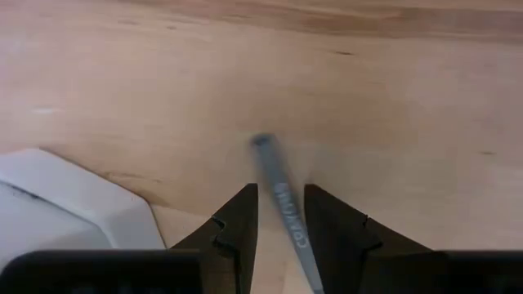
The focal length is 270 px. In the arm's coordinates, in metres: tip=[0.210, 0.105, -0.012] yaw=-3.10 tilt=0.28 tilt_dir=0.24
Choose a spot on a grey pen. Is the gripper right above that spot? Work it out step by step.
Grey pen: pixel (282, 207)
Spot straight below the gripper: (284, 193)
Gap right in the picture ≈ 0.000 m
Gap up in the picture ≈ -0.005 m
Picture right, in the arm's axes = (cos(yaw), sin(yaw)) = (cos(-3.10), sin(-3.10)) = (-0.999, -0.042)
Picture up, in the arm's axes = (-sin(yaw), cos(yaw)) = (0.042, -0.999)
Move = gap right × picture right + gap up × picture up = 0.000 × (-0.999, -0.042) + (-0.005) × (0.042, -0.999) = (0.000, 0.005) m
Goal = tip + move = (0.210, 0.105) + (0.000, 0.005) = (0.210, 0.110) m
Length of the move = √(0.000² + 0.005²) = 0.005 m
Lined up (within 0.02 m)? 0.005 < 0.02, so yes
